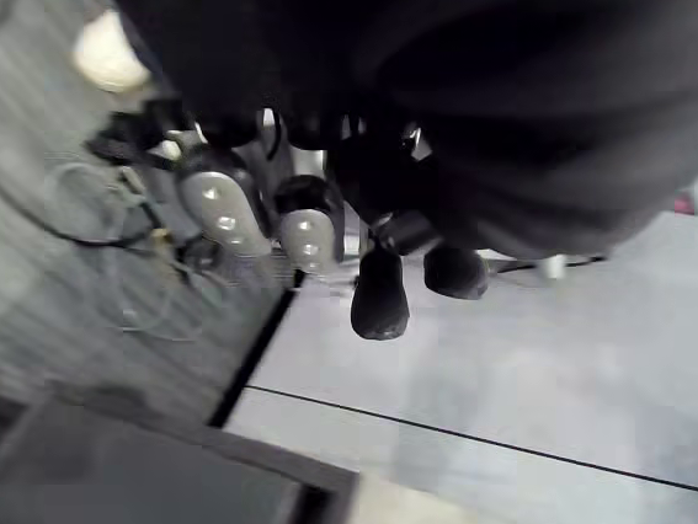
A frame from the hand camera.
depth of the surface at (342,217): 3.7 in
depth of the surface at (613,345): 24.8 in
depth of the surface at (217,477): 9.0 in
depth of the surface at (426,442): 24.3 in
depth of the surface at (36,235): 23.5 in
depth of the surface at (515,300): 29.5 in
